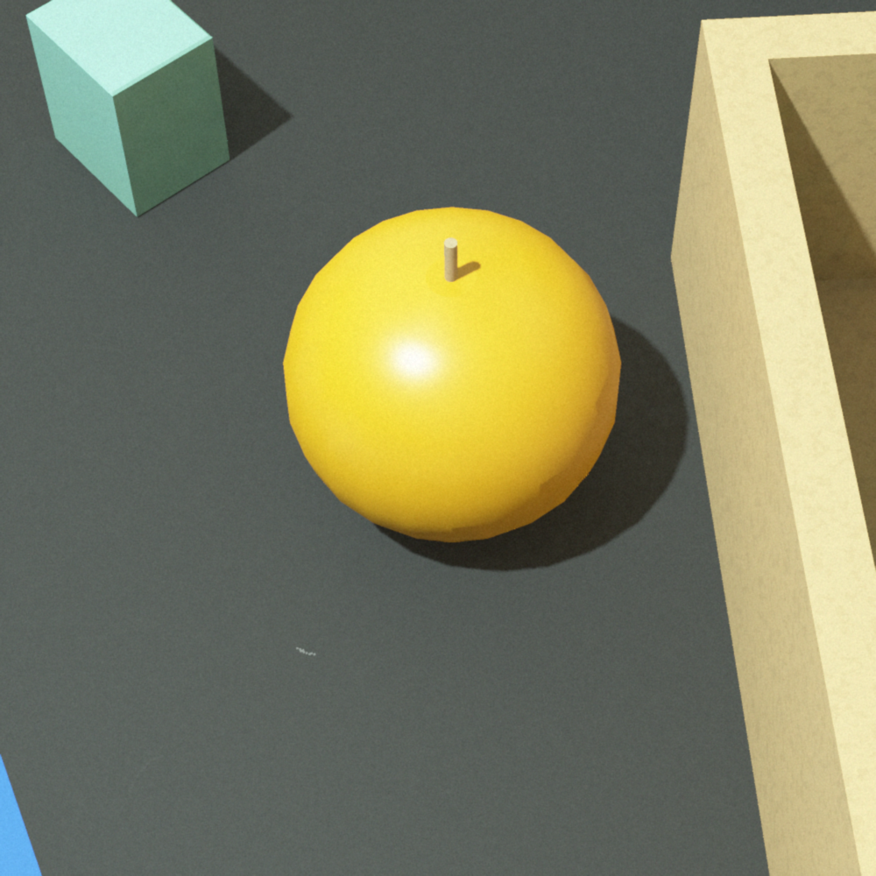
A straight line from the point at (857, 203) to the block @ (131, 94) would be 162 mm long.
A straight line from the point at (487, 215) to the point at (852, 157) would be 84 mm long.
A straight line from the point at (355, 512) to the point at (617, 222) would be 101 mm long.
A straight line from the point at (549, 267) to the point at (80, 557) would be 118 mm long.
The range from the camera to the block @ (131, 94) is 452 mm.
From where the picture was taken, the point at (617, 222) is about 479 mm away.
